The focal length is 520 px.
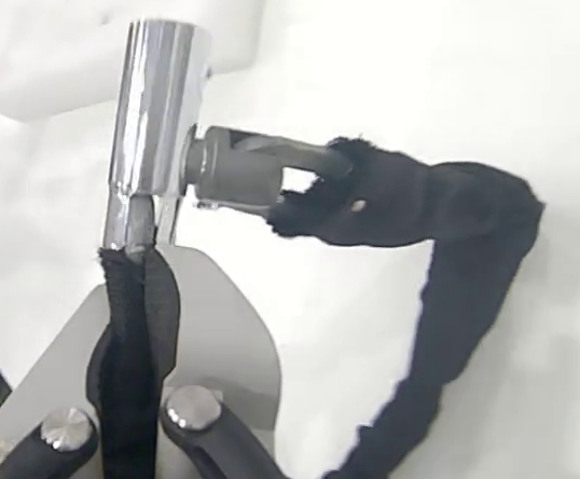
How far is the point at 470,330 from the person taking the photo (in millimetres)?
224

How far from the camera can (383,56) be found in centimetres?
27.5

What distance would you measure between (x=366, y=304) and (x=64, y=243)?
0.229 metres

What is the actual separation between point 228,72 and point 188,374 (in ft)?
0.851

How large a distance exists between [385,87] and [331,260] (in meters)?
0.084

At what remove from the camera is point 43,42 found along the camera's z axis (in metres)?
0.420

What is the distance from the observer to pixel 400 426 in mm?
225

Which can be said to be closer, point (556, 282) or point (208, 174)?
point (208, 174)

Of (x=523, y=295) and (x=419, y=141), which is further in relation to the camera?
(x=419, y=141)

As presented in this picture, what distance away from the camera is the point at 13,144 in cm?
42.2

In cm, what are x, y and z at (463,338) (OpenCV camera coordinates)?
(6.5, 3.9, 22.4)

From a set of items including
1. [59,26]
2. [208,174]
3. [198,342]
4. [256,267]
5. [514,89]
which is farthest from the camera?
[59,26]

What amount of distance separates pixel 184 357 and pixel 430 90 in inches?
8.00

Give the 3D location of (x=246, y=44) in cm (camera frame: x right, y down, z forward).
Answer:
(-2.4, -10.8, 30.4)

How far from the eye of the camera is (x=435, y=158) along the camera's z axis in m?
0.253

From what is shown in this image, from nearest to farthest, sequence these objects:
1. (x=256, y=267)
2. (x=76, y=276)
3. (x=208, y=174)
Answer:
(x=208, y=174) < (x=256, y=267) < (x=76, y=276)

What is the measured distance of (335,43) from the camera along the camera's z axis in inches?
11.39

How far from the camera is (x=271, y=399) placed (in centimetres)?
9.6

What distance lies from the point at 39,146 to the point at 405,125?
0.947 feet

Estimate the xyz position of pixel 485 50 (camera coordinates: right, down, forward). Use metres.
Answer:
(0.079, -0.078, 0.253)

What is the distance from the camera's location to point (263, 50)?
310 millimetres

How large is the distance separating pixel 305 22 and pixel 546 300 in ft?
0.592
